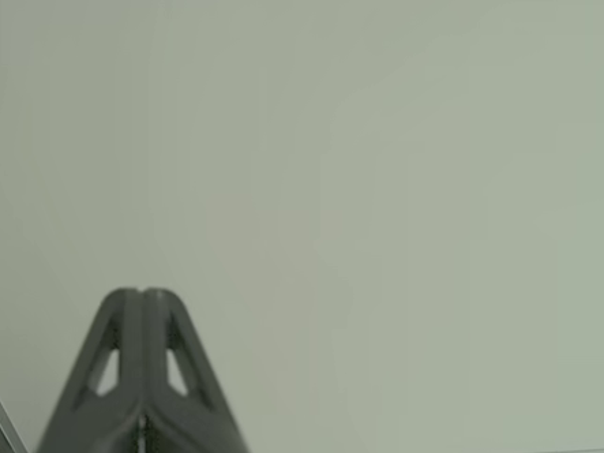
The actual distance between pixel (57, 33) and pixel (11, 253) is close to 9.8 inches.
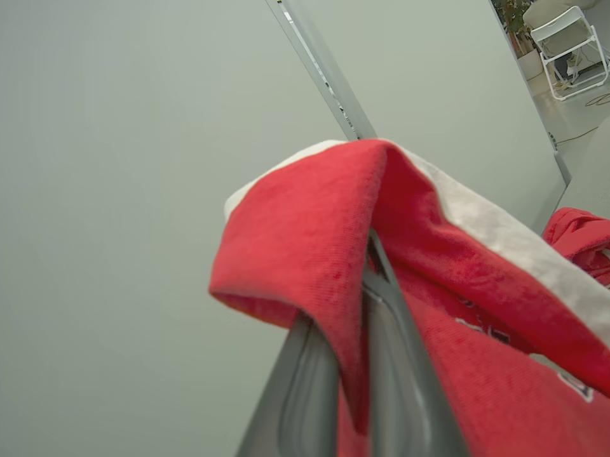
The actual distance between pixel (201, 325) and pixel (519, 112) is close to 52.6 inches.
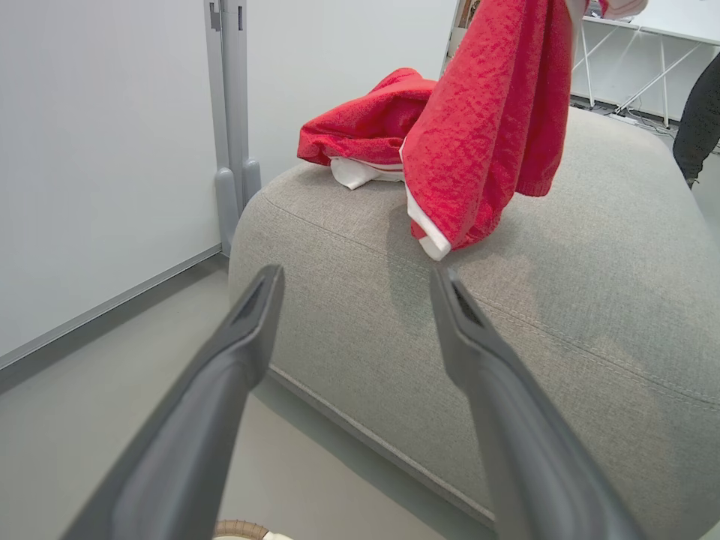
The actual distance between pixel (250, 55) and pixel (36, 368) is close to 24.8 inches.
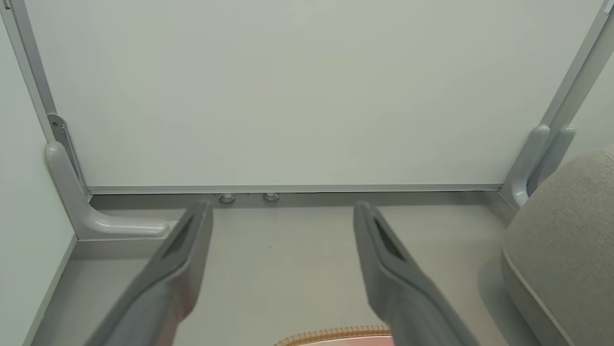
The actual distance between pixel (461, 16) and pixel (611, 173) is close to 13.1 inches.
